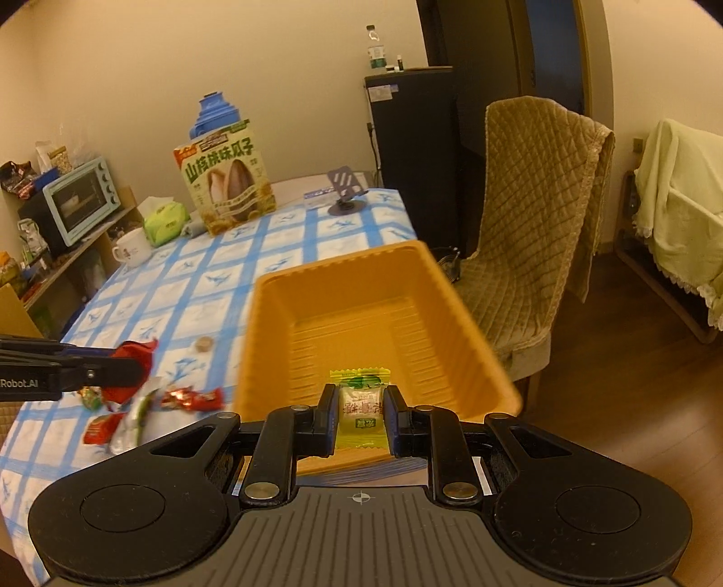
Find the distance between the yellow-green snack packet seen at column 362, row 407 and the camera.
(A) 3.8 cm (B) 12.9 cm (C) 7.0 cm (D) 23.8 cm
(B) 12.9 cm
The sunflower-seed box seen at column 226, row 181 is how far from the camera?
(A) 72.1 cm (B) 146.3 cm (C) 35.5 cm
(A) 72.1 cm
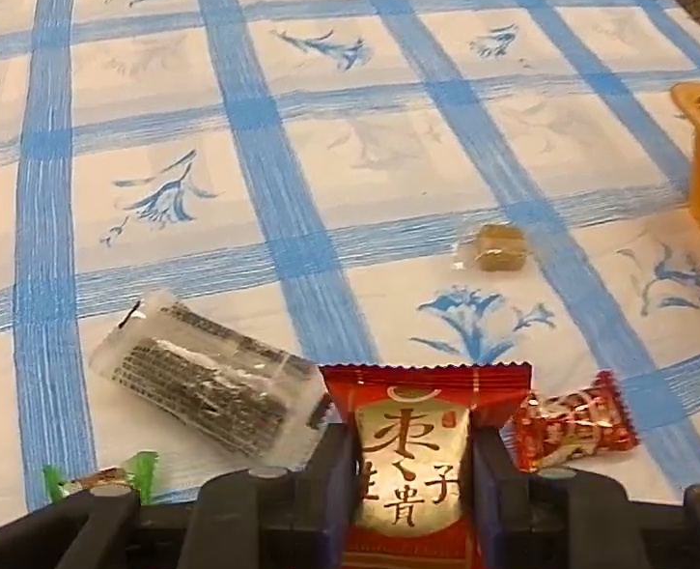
Find the distance between the red-and-white candy seen at column 575, row 428 and the camera.
(A) 26.6 cm (B) 13.4 cm (C) 52.5 cm (D) 6.8 cm
(A) 26.6 cm
The red snack packet seen at column 411, row 496 is how far from the camera?
(A) 13.5 cm (B) 29.0 cm
(A) 13.5 cm
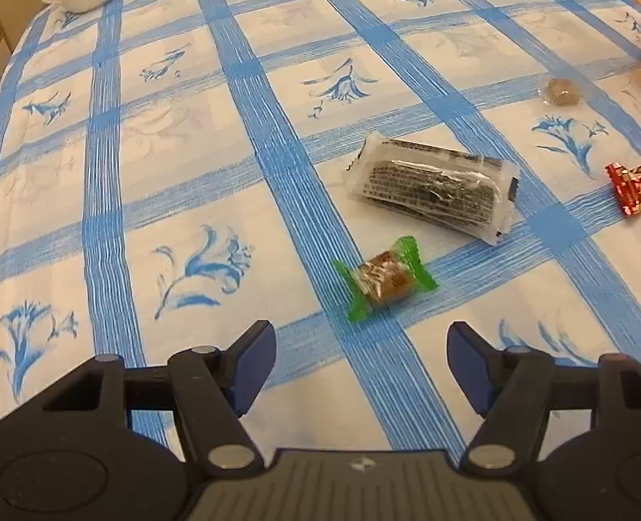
Find the distance between the red-wrapped candy seen at column 640, row 184 and the camera.
(A) 21.0 cm (B) 12.4 cm
(A) 21.0 cm
The spot at pixel column 441, row 414 is how far from the camera?
(A) 17.6 cm (B) 38.6 cm (C) 26.1 cm
(A) 17.6 cm
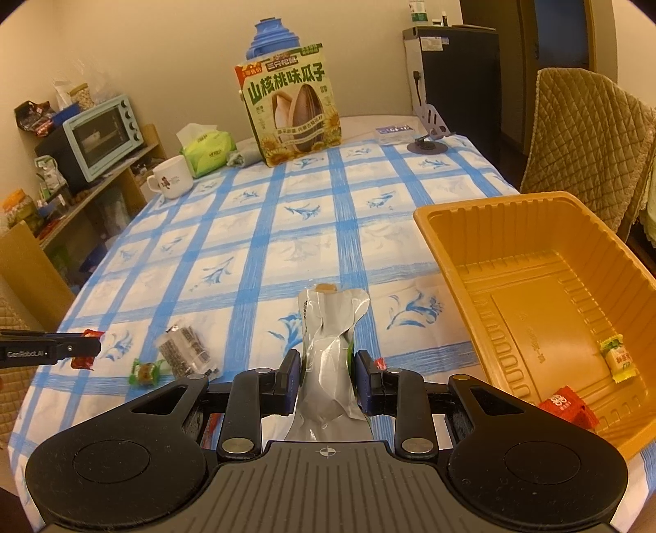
Find the distance between the silver foil pouch seen at column 331, row 353 and the camera.
(A) 13.5 cm (B) 6.5 cm (C) 57.7 cm (D) 27.9 cm
(A) 13.5 cm
The spot at pixel column 182, row 401 is how far from the camera?
(A) 3.6 cm (B) 14.2 cm (C) 28.3 cm (D) 7.1 cm
(D) 7.1 cm
